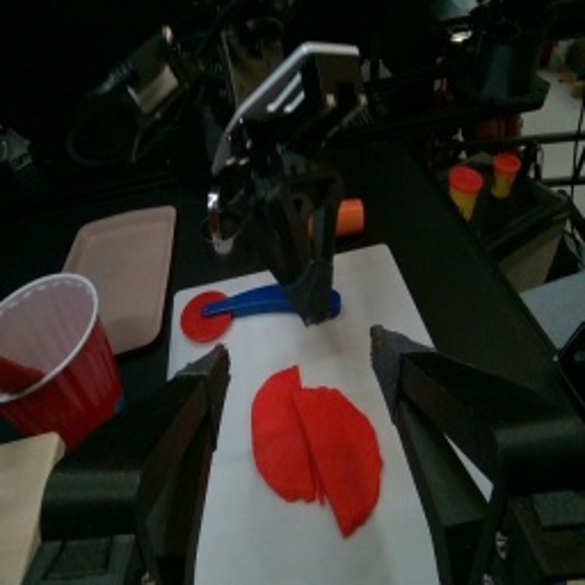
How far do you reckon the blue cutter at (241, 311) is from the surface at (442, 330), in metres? That's roughly 0.222 m.
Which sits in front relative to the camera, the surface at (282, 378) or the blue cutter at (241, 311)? The surface at (282, 378) is closer to the camera.
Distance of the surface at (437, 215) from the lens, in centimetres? The camera is 49.9 cm from the surface at (437, 215).
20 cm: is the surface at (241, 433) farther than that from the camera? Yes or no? yes
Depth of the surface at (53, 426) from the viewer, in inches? About 10.5 in from the camera.
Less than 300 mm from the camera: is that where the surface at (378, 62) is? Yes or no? no
